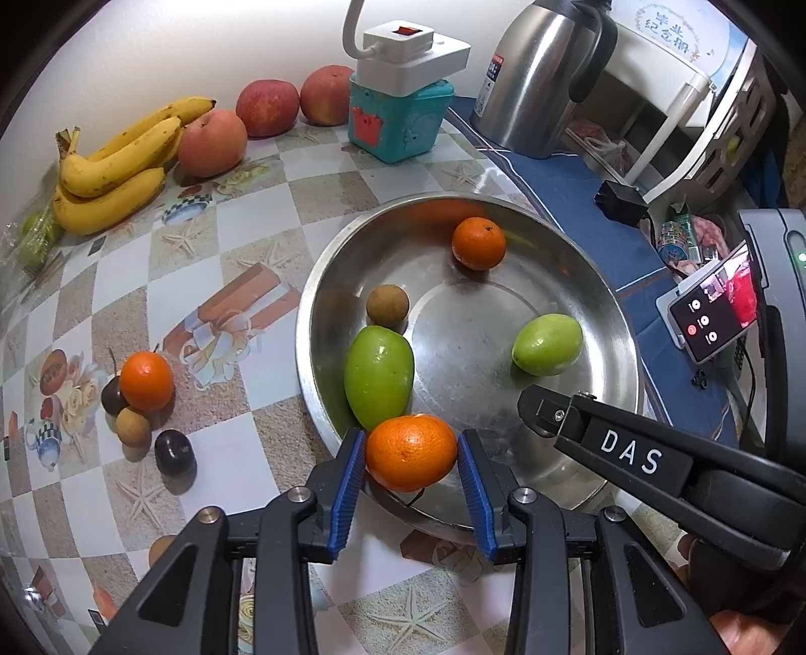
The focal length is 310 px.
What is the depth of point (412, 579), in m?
0.142
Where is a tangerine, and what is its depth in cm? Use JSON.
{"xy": [146, 376], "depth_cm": 12.7}
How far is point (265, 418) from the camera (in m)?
0.163
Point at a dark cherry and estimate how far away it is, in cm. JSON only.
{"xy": [175, 458], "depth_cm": 12.5}
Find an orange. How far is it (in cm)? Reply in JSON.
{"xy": [409, 451], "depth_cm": 10.9}
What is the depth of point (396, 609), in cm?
13.3
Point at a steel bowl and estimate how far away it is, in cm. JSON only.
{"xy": [463, 326], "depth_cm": 20.6}
